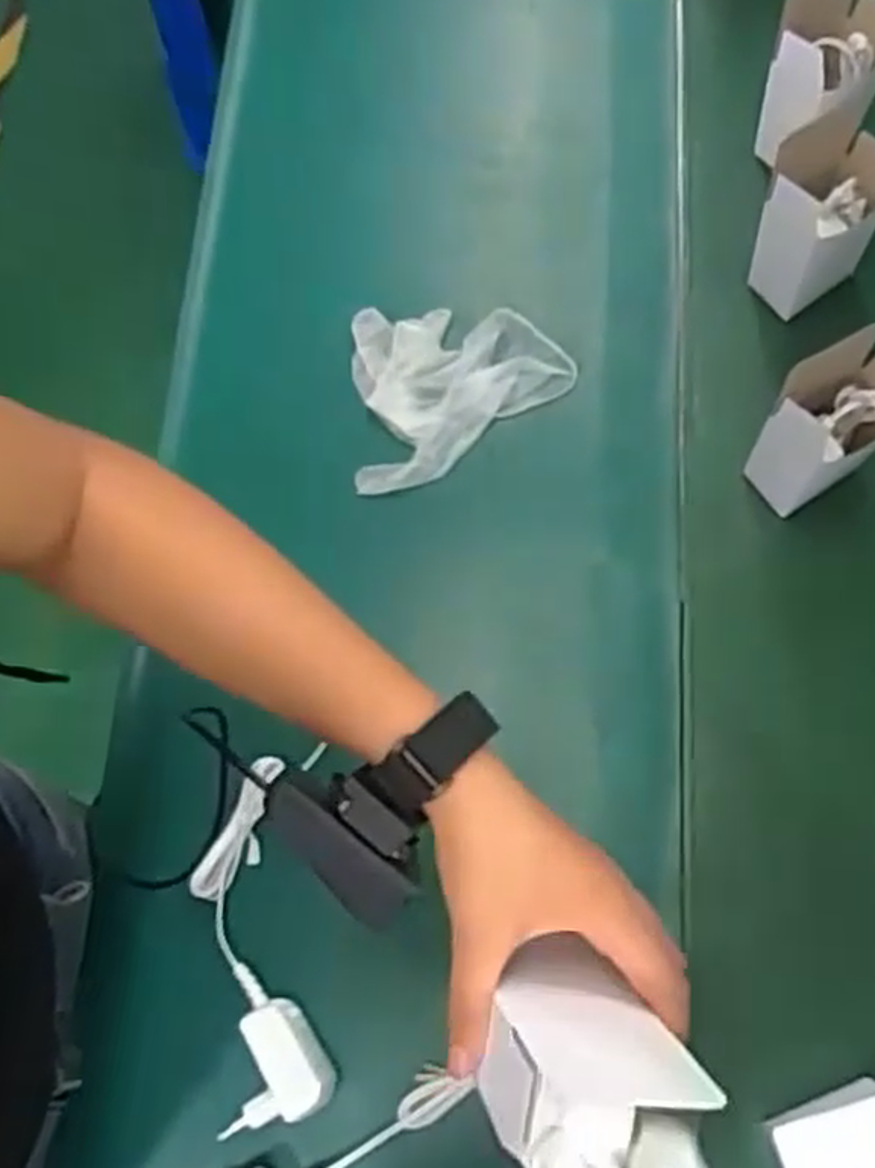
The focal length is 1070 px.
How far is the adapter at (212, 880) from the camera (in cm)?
60.3
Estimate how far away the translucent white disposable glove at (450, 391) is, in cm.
72.2
